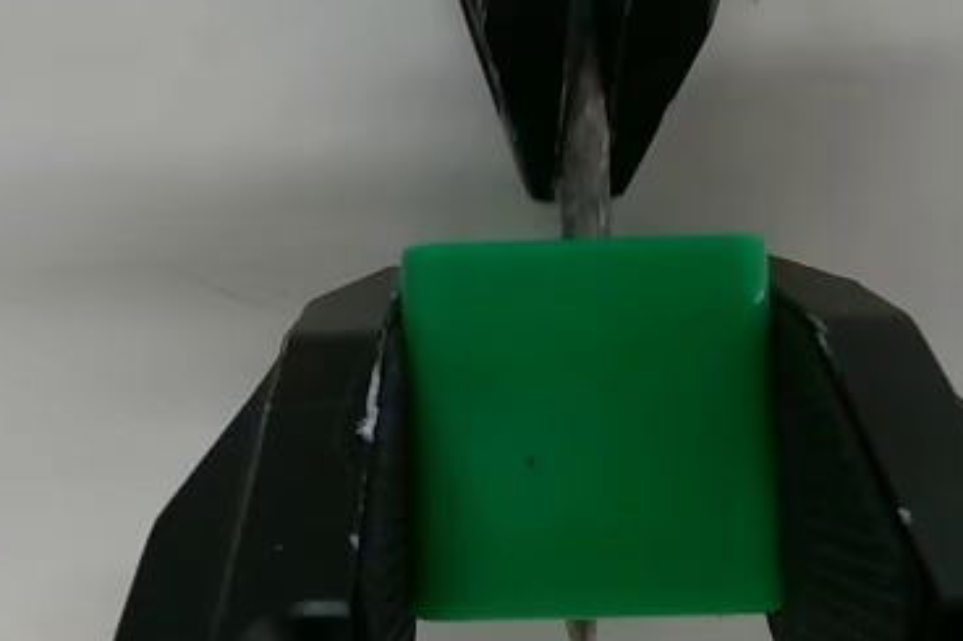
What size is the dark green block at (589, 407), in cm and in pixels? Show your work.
True size ≈ 2.9 cm
Edges: (583, 242), (598, 616)
Size in the image = √((598 − 583)² + (616 − 242)²) = 374 px
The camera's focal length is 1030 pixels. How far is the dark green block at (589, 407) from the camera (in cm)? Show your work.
Distance = focal length × true size ÷ size in the image = 1030 × 2.9 ÷ 374 = 8.0 cm
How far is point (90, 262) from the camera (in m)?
0.102
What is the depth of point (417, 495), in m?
0.079
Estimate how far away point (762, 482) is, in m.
0.078
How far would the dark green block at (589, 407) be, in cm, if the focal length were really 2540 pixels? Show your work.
Distance = focal length × true size ÷ size in the image = 2540 × 2.9 ÷ 374 = 19.7 cm
